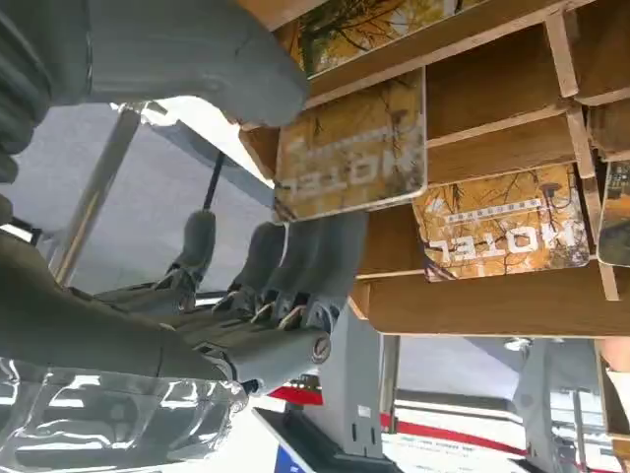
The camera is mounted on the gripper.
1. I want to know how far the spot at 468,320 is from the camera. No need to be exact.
17 cm.
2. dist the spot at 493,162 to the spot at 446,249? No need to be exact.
3 cm.
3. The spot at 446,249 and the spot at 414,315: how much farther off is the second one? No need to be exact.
3 cm.
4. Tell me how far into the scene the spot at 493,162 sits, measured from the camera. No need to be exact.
14 cm.
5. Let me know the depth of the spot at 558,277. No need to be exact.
16 cm.
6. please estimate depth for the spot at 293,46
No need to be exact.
14 cm.
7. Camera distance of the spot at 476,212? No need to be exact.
15 cm.
